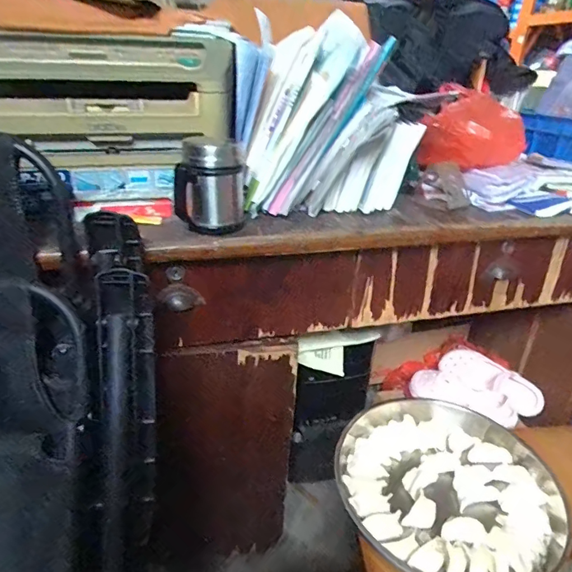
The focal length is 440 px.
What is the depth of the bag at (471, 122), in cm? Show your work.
Edges: (419, 144), (526, 144)
Real size ≈ 20.1 cm
Size in pixels = 526 - 419 = 107 px
Distance = focal length · real size / size in pixels = 440 · 20.1 / 107 = 82.7 cm
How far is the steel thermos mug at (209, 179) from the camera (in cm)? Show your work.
Edges: (209, 137), (209, 234)
Real size ≈ 13.8 cm
Size in pixels = 234 - 137 = 97 px
Distance = focal length · real size / size in pixels = 440 · 13.8 / 97 = 62.6 cm
